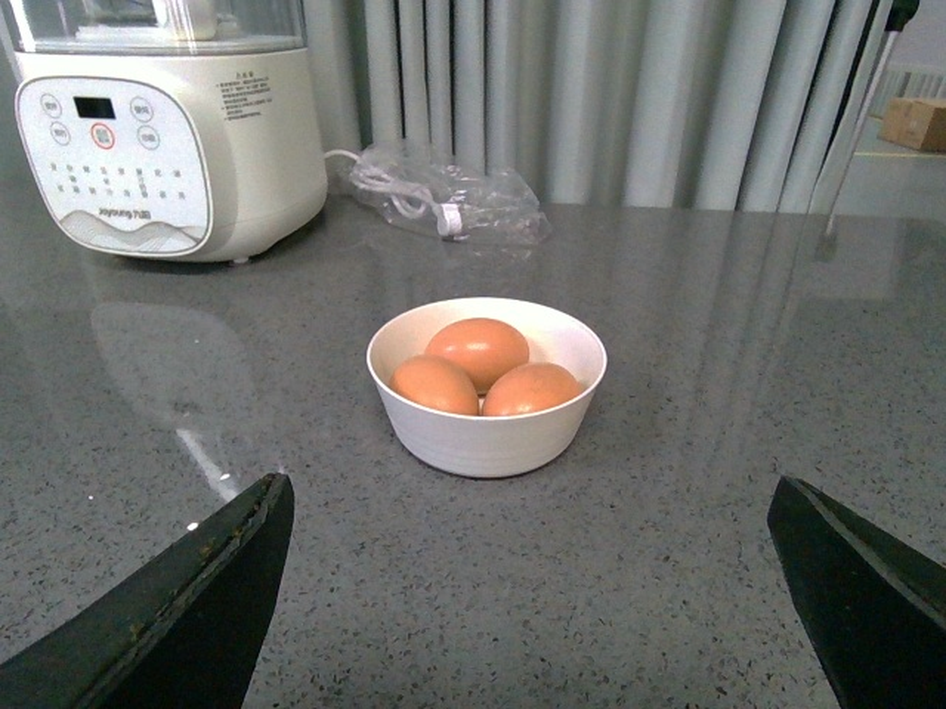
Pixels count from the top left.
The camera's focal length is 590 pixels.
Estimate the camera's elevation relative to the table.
0.193 m.
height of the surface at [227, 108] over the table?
0.132 m.
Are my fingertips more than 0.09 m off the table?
Yep.
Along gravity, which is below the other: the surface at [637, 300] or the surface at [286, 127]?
The surface at [637, 300].
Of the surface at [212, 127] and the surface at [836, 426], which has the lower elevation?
The surface at [836, 426].
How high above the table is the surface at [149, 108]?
0.135 m.
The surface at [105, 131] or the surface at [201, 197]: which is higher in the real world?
The surface at [105, 131].
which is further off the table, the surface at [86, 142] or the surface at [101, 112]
The surface at [101, 112].
